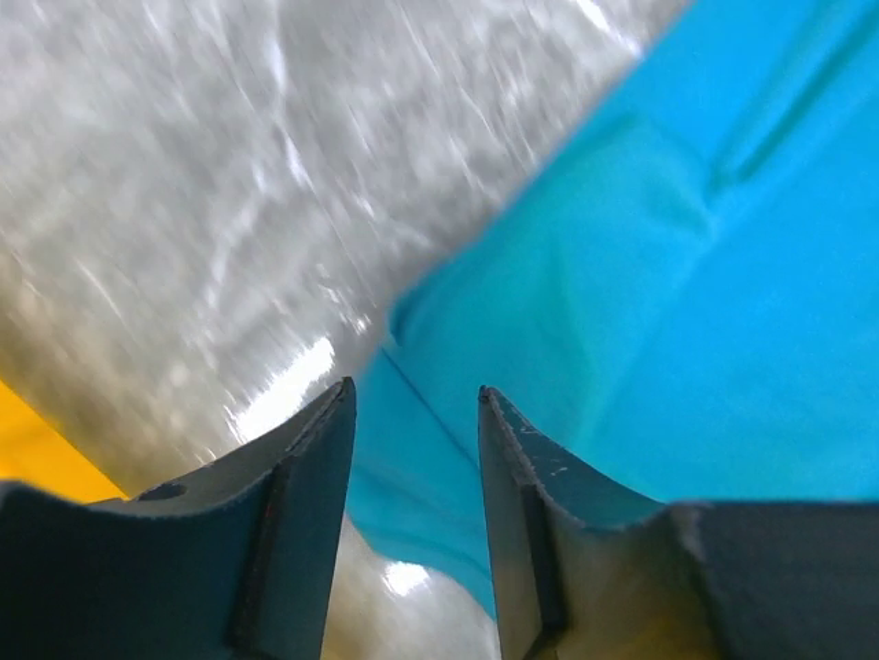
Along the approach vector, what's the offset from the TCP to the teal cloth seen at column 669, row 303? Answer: 0.082 metres from the fingertips.
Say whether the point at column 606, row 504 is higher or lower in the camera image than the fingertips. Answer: In the camera image, the point at column 606, row 504 appears lower than the fingertips.
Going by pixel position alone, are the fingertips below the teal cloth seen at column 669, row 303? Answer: Yes.
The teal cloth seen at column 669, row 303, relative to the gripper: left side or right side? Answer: Looks like right.
